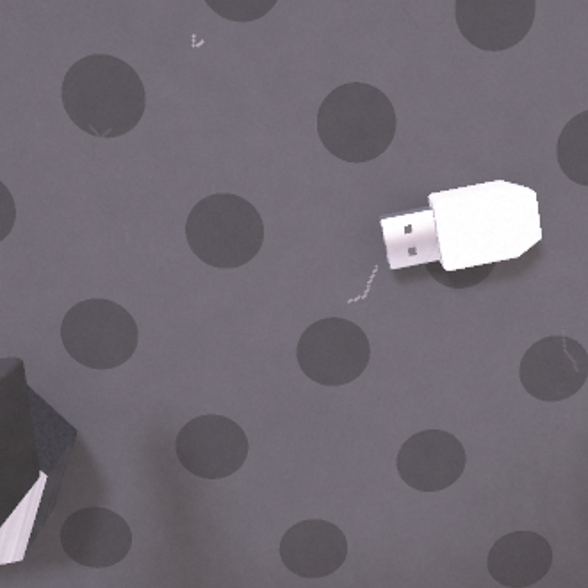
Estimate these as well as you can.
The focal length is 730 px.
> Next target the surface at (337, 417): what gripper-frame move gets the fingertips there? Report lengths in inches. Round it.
right by 0 inches, down by 1 inch and forward by 2 inches
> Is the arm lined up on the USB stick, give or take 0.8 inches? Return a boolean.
false
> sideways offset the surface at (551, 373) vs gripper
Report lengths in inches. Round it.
right by 2 inches
